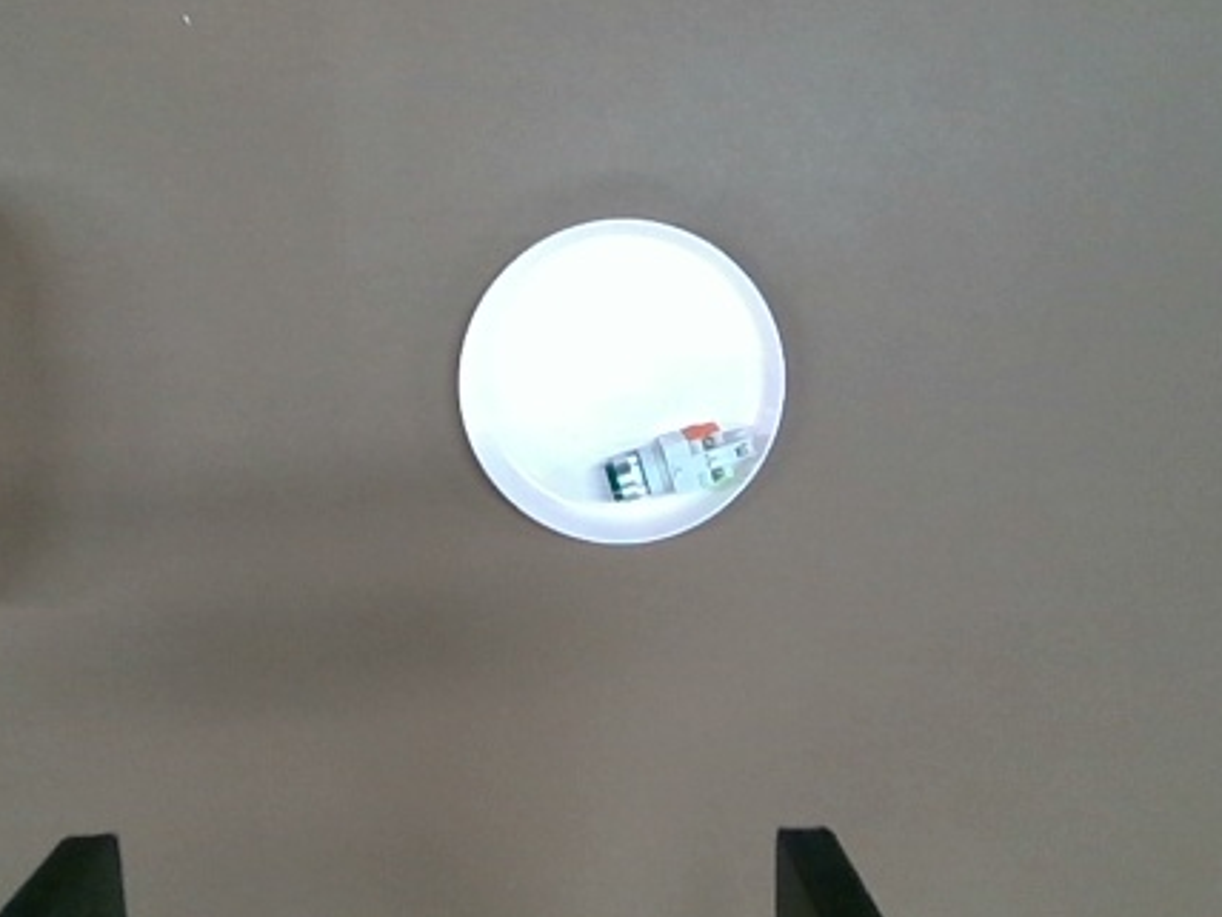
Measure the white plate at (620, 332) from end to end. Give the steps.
True size ≈ 18.4 cm
Edges: (461, 381), (783, 381)
Size in the image = 783 − 461 = 322 px
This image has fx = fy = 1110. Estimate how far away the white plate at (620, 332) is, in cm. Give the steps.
Distance = focal length × true size / size in the image = 1110 × 18.4 / 322 = 63.4 cm
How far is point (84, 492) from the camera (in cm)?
66.6
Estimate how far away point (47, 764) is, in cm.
69.5
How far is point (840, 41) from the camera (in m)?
0.610
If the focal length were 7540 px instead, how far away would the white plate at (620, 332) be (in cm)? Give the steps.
Distance = focal length × true size / size in the image = 7540 × 18.4 / 322 = 430.9 cm
